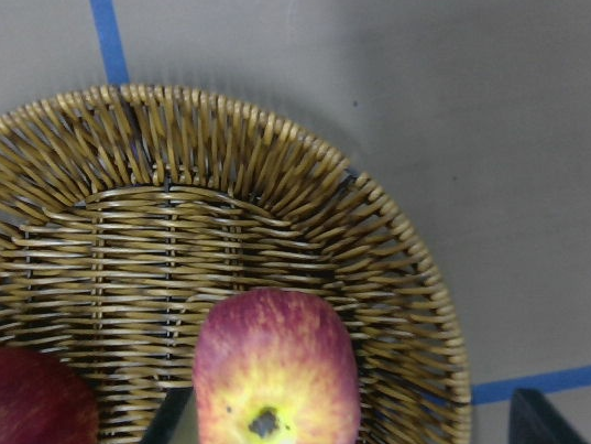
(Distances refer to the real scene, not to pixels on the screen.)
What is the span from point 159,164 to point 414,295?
112 millimetres

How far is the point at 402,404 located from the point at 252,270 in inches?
3.26

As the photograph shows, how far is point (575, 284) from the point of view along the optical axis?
222mm

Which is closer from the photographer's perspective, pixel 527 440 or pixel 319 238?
pixel 527 440

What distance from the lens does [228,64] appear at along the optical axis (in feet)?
0.69

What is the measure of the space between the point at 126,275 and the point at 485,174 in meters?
0.16

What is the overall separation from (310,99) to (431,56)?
0.05 metres

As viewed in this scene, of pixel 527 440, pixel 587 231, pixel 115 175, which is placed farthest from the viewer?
pixel 587 231

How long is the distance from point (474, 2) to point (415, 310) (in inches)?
5.12

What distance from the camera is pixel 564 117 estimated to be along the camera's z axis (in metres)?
0.22

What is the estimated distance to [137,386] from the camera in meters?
0.21

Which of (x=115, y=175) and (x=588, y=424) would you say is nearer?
(x=115, y=175)

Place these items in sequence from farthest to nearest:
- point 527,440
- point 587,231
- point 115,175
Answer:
point 587,231 → point 115,175 → point 527,440

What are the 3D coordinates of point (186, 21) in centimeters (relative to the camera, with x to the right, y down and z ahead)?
(-4.5, -8.2, 21.1)

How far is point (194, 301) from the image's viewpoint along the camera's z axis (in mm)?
210

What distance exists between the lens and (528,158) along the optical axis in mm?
218

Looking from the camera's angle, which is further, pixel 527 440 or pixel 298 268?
pixel 298 268

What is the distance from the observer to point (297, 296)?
0.568ft

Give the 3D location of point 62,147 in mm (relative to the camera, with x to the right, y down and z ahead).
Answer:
(-84, -27, 186)

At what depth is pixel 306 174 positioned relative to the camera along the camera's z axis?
19.4 centimetres

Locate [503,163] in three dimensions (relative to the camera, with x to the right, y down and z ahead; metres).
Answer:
(0.089, -0.025, 0.218)

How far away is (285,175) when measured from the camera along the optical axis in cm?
19.6

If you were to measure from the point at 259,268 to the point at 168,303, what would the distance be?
40 millimetres
